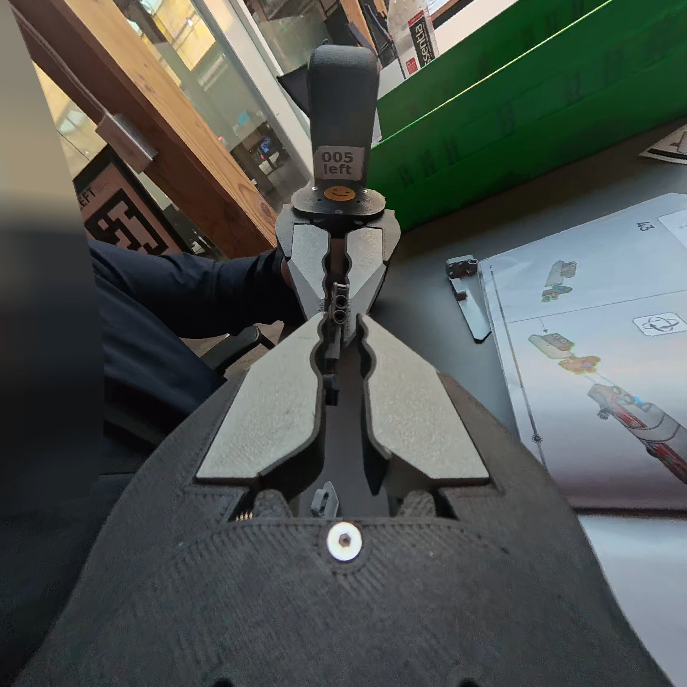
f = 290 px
Of the point at (367, 413) and the point at (569, 390), is the latter farther from the camera? Answer yes or no.
yes
how far apart the point at (550, 466) and the point at (368, 327)
I need it in centimeters. Just the number.
10.0
Does the camera see the point at (464, 517) from a shorter distance than the point at (368, 327)? Answer yes or no.
yes
Depth of the point at (550, 466) from the viewer in centimeters? Just the number.
12.5
